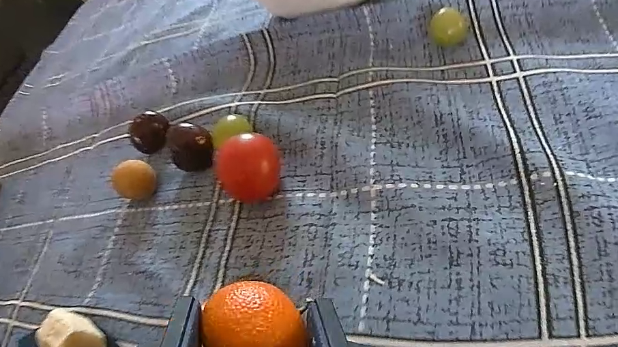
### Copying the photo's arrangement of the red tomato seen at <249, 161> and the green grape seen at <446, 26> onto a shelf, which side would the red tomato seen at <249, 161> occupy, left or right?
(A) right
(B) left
B

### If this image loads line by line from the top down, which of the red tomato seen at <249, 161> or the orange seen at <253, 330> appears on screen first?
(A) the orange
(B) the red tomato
B

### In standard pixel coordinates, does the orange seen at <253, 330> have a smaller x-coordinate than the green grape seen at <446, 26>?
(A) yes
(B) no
A

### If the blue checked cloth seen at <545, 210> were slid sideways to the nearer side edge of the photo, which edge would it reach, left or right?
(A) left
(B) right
B

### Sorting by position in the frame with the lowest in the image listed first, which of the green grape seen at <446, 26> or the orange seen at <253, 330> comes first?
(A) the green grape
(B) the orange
B

